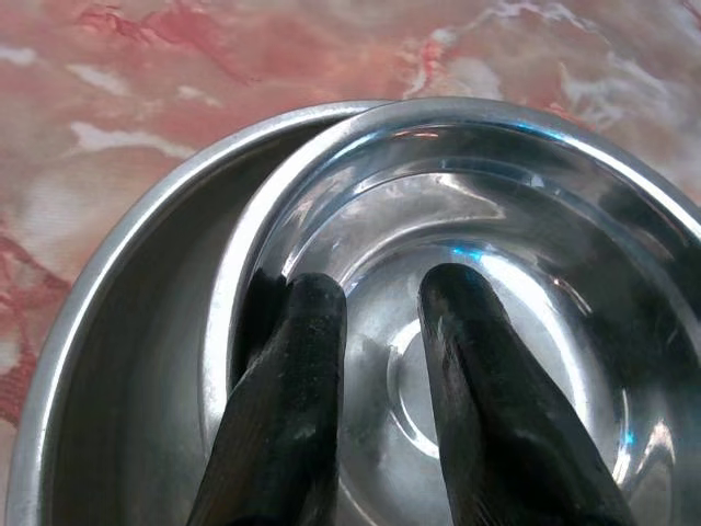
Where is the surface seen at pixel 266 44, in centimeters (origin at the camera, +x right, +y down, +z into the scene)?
(-3.8, -9.9, 19.6)

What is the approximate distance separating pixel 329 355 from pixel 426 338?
3.5cm

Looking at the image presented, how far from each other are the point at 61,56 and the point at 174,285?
0.380 ft

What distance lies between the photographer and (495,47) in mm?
237

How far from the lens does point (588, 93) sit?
23.9 centimetres

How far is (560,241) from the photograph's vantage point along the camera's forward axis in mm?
150

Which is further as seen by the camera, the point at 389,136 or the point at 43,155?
the point at 43,155

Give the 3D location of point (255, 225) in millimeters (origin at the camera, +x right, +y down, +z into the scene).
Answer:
(-21, -8, 99)

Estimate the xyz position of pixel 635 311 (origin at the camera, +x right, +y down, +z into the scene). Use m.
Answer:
(0.093, 0.016, 0.140)

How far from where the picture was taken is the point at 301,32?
20.6 cm

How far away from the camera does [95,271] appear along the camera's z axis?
0.105 metres

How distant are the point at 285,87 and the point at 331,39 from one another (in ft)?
0.137

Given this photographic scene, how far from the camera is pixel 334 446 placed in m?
0.059

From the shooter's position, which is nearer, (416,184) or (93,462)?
(93,462)

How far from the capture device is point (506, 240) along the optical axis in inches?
6.07

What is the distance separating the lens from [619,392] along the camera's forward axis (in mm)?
140

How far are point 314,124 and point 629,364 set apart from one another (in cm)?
12.8

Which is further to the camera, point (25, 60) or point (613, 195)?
point (25, 60)

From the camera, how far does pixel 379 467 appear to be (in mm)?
123

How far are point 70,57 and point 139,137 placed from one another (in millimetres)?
47

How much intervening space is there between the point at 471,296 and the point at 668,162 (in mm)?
209

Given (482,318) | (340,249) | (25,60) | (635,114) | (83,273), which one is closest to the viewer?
(482,318)

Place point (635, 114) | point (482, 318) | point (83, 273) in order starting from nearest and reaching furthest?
1. point (482, 318)
2. point (83, 273)
3. point (635, 114)
